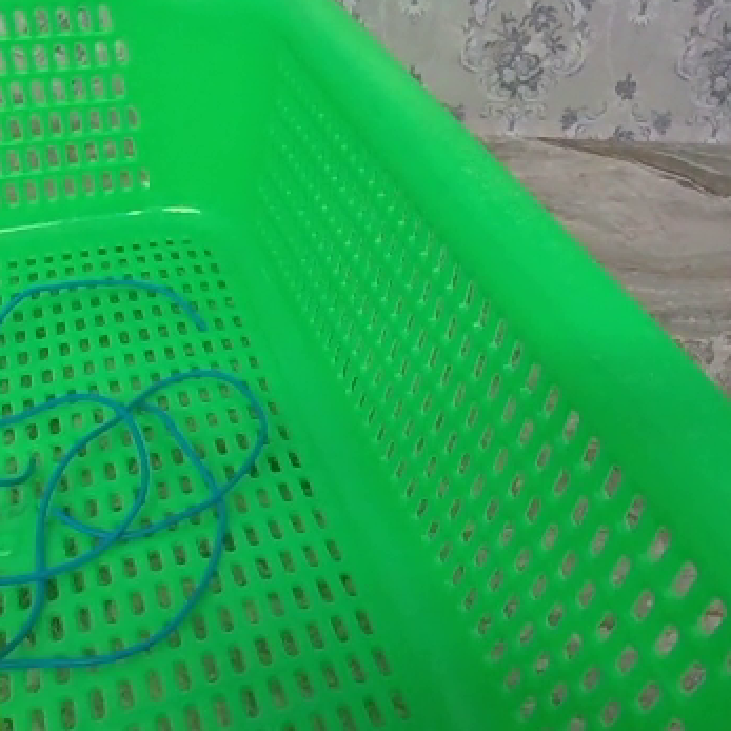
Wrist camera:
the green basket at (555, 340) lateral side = right
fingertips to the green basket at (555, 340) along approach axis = 3.0 inches
